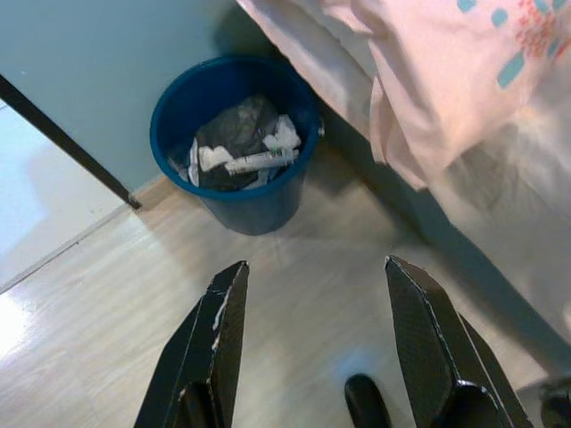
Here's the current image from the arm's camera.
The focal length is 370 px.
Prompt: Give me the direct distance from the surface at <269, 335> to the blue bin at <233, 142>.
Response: ~39.1 centimeters

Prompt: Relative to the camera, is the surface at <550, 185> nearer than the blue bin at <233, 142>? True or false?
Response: true

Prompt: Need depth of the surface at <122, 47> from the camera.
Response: ~54.3 centimeters

